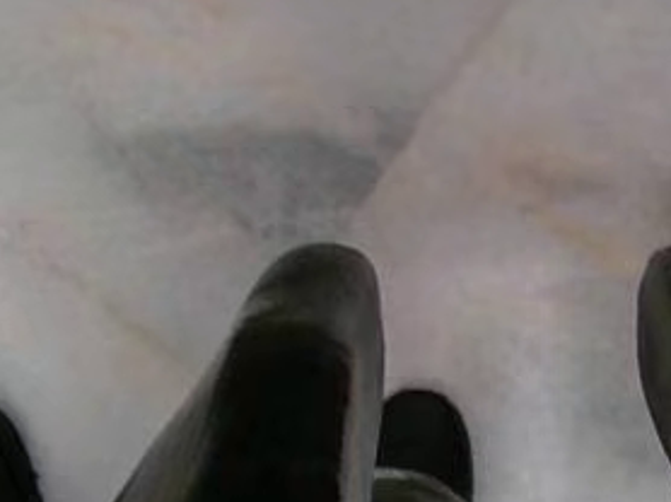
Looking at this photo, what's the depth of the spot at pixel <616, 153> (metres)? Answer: Roughly 0.634 metres from the viewpoint.
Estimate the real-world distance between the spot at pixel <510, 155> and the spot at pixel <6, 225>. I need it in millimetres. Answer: 351 millimetres or so.
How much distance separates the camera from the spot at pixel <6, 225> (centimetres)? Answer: Close to 68.4 centimetres.
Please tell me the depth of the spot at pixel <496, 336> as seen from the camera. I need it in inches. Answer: Roughly 25.0 inches.
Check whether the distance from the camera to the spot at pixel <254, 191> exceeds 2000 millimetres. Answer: nope
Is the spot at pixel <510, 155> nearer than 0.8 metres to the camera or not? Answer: yep
